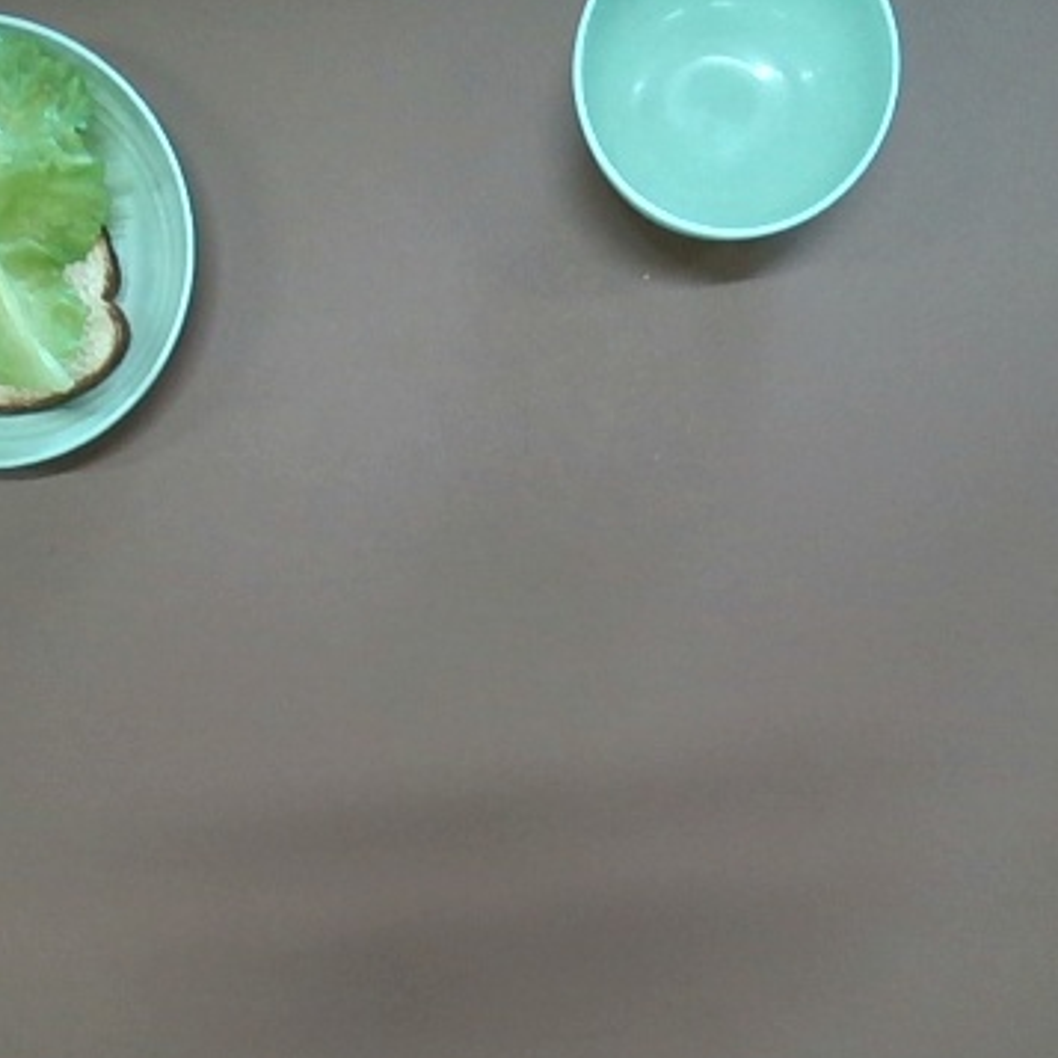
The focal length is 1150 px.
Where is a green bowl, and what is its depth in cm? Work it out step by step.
Position in the image: (736, 90)
Edges: (573, 100), (896, 100)
Size in pixels = 896 - 573 = 323 px
Actual size ≈ 13.5 cm
Distance from the camera = focal length · actual size / size in pixels = 1150 · 13.5 / 323 = 48.1 cm
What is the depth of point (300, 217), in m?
0.54
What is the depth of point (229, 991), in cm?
58.4
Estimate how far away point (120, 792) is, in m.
0.57
